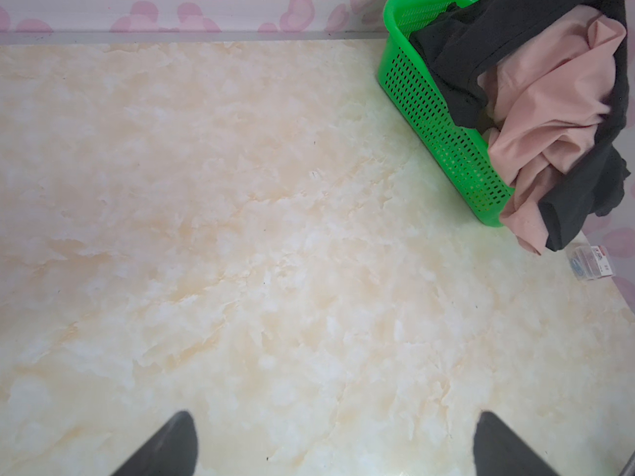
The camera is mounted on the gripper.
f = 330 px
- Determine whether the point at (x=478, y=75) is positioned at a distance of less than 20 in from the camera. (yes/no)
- yes
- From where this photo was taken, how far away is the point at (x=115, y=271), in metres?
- 0.309 m or so.
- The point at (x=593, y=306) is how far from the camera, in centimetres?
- Around 50.6 cm.
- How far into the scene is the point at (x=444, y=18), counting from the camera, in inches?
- I'd say 18.9 in.
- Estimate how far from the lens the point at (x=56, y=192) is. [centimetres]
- The point at (x=56, y=192) sits about 31.9 cm away.
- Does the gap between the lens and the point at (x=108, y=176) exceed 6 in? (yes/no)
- yes
